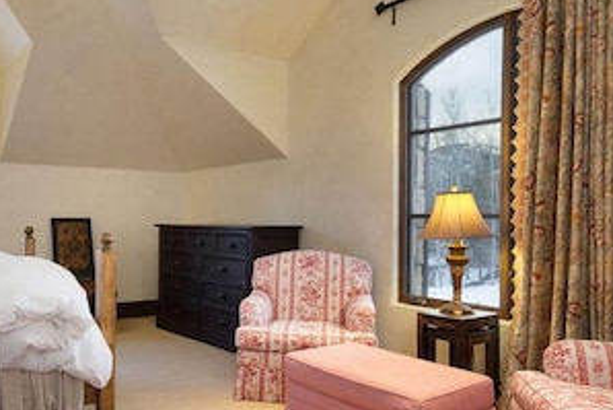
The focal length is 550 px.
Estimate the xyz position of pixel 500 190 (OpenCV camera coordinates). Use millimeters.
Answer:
(1055, -76, 3561)

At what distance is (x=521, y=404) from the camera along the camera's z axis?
2568 millimetres

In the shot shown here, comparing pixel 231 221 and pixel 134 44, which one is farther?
pixel 231 221

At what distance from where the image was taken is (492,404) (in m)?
2.63

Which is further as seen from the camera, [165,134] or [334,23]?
[165,134]

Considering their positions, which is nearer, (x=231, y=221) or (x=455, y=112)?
(x=455, y=112)

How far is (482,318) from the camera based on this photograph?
313 centimetres

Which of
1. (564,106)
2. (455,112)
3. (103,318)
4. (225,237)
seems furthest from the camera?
(225,237)

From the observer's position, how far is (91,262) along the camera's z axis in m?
5.35

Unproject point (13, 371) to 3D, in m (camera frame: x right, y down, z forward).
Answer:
(-1.30, 0.74, 2.22)

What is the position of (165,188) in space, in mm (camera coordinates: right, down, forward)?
(-1592, -188, 5991)

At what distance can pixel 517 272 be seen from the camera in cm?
337

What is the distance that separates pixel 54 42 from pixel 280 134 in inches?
78.9

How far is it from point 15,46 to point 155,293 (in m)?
2.96

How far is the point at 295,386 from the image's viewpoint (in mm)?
2855

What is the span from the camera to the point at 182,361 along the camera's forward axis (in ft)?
13.6

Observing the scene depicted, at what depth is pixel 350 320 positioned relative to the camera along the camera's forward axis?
11.7 ft

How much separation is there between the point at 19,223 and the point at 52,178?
22.5 inches

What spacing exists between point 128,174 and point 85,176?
1.55ft

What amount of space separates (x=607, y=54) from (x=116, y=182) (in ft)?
14.1

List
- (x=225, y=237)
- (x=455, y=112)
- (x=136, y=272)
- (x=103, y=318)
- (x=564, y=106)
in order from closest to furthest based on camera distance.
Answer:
1. (x=103, y=318)
2. (x=564, y=106)
3. (x=455, y=112)
4. (x=225, y=237)
5. (x=136, y=272)

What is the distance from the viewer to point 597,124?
3041mm

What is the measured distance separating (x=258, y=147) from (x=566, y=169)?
2.51m
